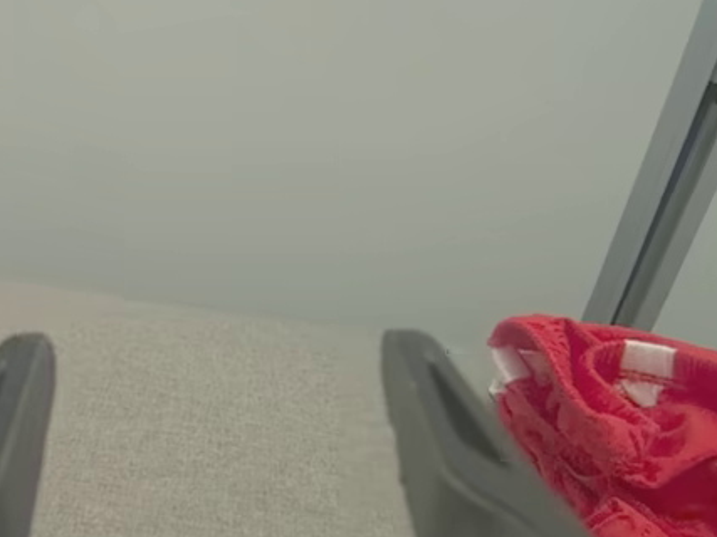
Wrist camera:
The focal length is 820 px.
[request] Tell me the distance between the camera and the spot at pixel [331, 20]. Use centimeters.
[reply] 64.8 cm
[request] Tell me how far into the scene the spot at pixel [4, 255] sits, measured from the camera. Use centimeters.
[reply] 68.4 cm
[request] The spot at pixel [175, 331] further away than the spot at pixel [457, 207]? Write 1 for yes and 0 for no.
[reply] 0
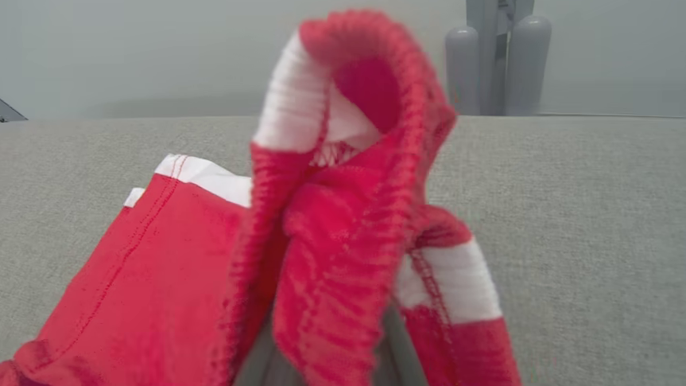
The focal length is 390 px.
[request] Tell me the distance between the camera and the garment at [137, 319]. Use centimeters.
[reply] 18.8 cm
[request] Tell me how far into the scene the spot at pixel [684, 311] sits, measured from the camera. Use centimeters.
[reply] 13.4 cm
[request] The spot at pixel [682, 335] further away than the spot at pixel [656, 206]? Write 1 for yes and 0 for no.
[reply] 0
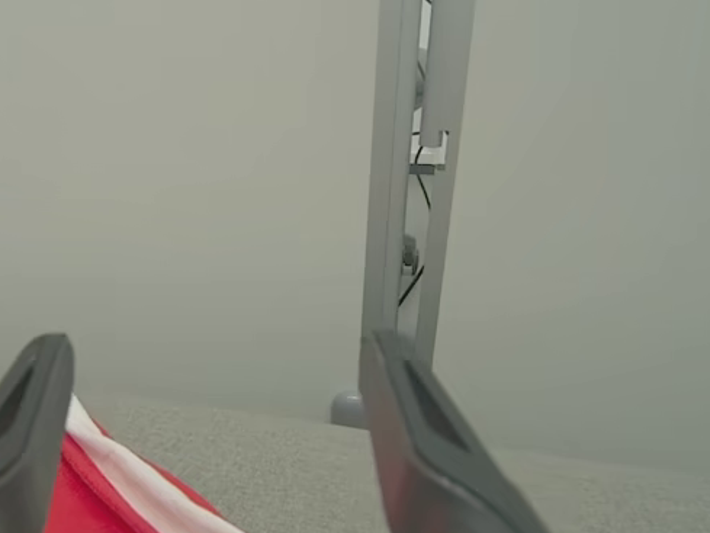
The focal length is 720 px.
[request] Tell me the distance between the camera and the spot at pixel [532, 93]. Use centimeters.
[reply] 64.5 cm
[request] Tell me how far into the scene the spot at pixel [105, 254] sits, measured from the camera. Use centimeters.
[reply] 68.9 cm
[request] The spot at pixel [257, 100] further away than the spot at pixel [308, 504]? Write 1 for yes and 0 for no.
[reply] 1
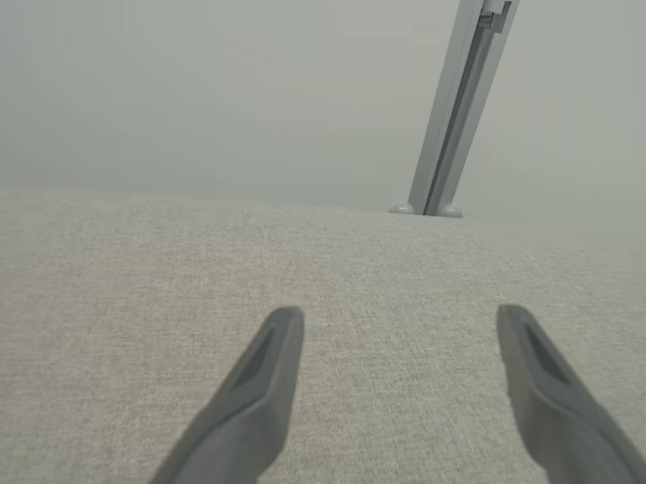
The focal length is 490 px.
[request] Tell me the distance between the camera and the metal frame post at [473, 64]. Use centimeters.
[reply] 58.9 cm
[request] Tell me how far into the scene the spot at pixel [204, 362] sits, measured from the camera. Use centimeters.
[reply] 18.0 cm
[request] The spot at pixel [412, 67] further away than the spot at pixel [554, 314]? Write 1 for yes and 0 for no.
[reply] 1
